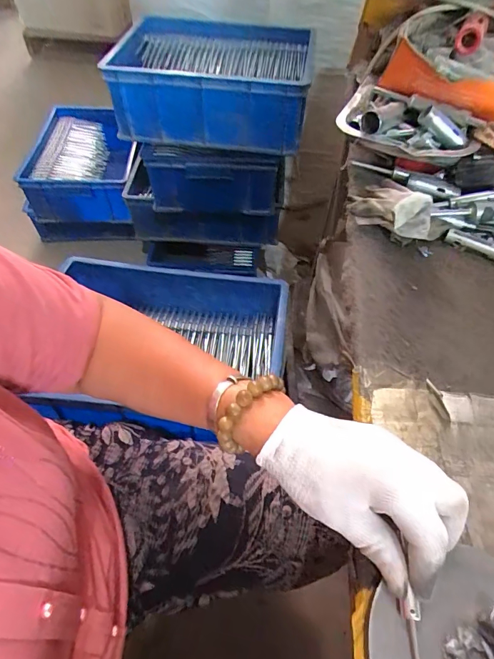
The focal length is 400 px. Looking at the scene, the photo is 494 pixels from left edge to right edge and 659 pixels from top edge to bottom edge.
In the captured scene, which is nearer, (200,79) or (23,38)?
(200,79)

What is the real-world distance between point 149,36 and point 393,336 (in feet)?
2.924

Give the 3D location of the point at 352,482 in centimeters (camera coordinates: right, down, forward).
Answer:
(6.7, 9.7, 25.6)

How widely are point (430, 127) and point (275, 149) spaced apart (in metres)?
0.368

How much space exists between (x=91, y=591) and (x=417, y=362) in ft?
1.169

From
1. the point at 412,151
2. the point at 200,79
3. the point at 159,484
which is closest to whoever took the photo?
the point at 159,484

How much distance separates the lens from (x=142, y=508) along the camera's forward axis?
41.8 centimetres

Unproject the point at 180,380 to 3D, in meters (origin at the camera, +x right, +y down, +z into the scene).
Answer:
(-0.053, 0.041, 0.323)

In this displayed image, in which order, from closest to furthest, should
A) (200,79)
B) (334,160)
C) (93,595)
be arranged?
(93,595) → (200,79) → (334,160)

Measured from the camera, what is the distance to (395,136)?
543mm

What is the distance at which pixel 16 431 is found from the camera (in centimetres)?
27.1

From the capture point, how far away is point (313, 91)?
3.574 feet

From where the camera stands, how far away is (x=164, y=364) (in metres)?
0.329

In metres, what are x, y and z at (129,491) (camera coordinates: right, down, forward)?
(-0.126, 0.173, 0.431)

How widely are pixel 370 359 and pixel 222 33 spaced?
3.006ft

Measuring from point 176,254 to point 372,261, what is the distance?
823 millimetres

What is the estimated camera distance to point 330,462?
0.264 metres

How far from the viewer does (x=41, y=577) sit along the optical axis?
0.890 feet

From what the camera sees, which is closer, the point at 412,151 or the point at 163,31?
the point at 412,151

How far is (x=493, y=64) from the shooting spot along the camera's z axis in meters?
0.542

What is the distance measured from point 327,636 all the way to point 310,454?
0.617m

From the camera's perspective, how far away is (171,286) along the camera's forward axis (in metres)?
0.735

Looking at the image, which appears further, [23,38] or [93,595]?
[23,38]
